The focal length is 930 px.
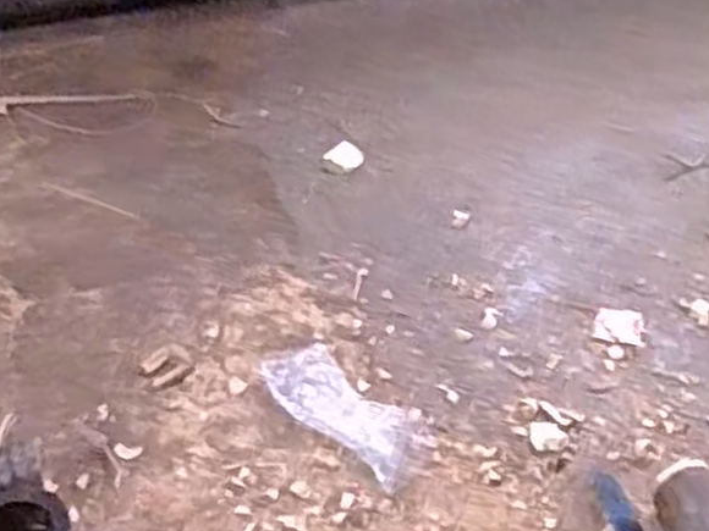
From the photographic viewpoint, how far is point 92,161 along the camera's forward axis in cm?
130.7

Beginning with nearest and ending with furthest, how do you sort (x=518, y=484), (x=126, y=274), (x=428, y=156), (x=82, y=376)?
(x=518, y=484), (x=82, y=376), (x=126, y=274), (x=428, y=156)

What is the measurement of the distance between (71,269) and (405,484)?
1.649ft

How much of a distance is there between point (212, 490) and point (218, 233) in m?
0.349

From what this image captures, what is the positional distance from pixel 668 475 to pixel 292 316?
0.461 m

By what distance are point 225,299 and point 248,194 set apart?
148mm

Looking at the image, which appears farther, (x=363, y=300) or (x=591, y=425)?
(x=363, y=300)

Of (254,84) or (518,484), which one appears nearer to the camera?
(518,484)

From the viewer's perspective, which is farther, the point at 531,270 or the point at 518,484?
the point at 531,270

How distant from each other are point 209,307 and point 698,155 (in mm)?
719

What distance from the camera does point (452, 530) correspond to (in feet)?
3.008

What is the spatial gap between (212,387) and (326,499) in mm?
198

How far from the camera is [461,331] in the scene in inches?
43.34

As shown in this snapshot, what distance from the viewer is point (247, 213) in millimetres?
1188

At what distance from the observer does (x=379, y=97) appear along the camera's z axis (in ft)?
4.865

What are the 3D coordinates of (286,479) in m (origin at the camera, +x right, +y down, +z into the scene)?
(-0.069, 0.220, 0.968)

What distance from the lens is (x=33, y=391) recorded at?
1.021m

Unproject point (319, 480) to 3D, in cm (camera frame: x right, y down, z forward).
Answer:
(-3.5, 22.1, 96.5)

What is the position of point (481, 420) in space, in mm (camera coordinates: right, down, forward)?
(138, 169, 1011)

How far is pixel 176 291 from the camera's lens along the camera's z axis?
1131 millimetres

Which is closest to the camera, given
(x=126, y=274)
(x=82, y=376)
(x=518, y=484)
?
(x=518, y=484)

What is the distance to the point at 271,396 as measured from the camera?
3.422 ft

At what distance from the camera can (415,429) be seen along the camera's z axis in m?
1.003
